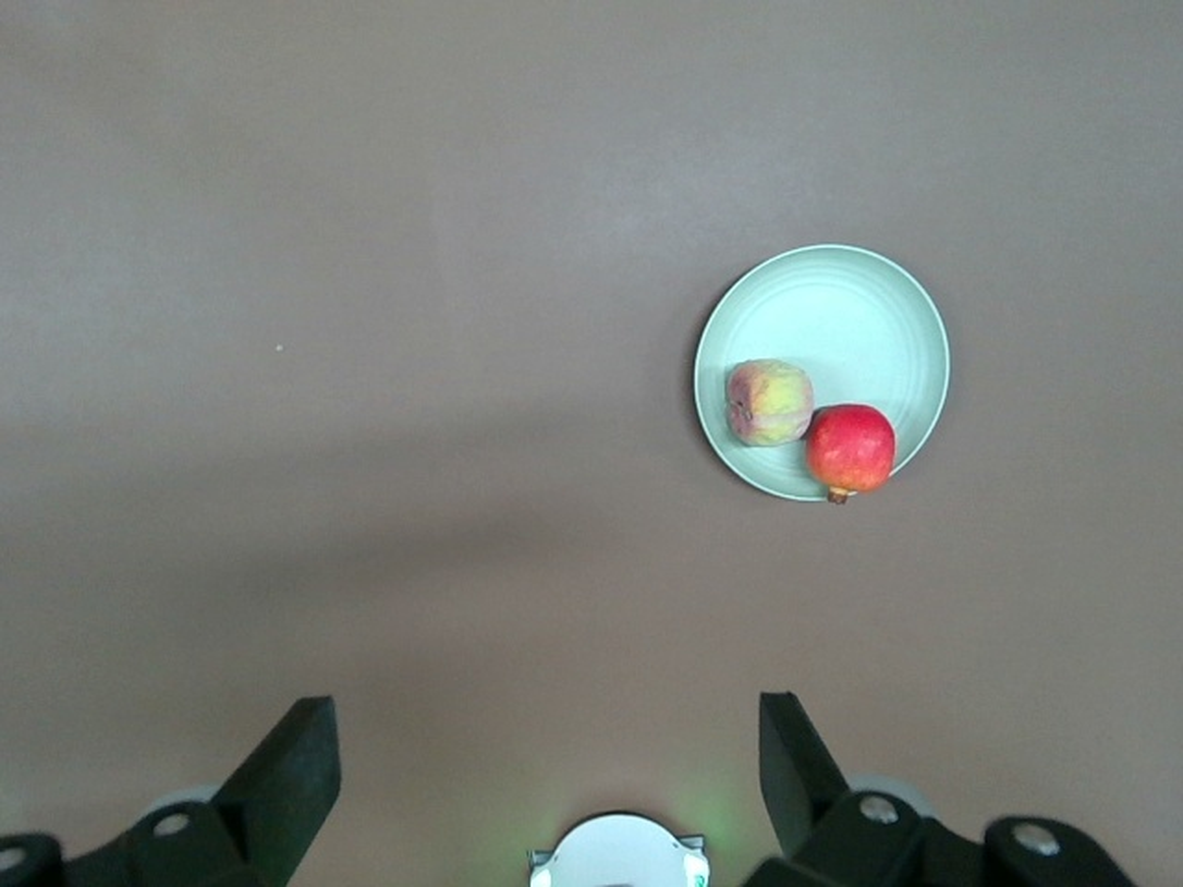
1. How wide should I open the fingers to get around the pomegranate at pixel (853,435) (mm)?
69
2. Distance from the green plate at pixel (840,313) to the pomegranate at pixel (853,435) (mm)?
118
